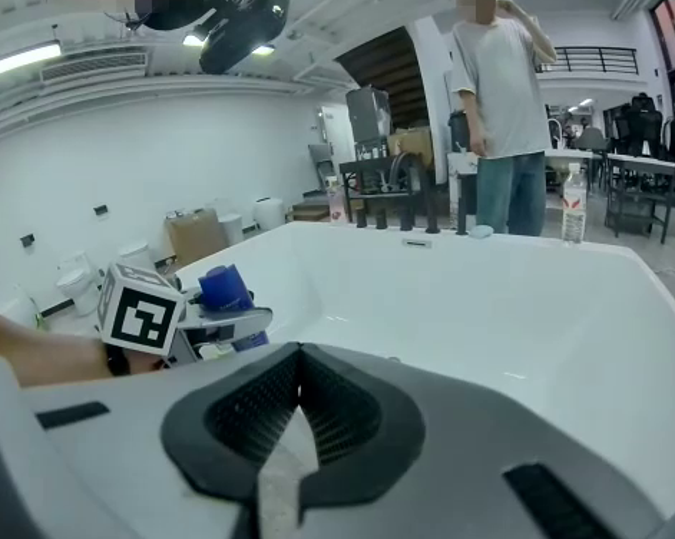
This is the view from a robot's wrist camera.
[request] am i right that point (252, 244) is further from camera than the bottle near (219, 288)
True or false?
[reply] true
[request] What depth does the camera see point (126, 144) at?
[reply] approx. 1.78 meters
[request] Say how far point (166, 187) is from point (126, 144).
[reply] approx. 0.87 meters
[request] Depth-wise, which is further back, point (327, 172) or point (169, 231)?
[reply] point (327, 172)
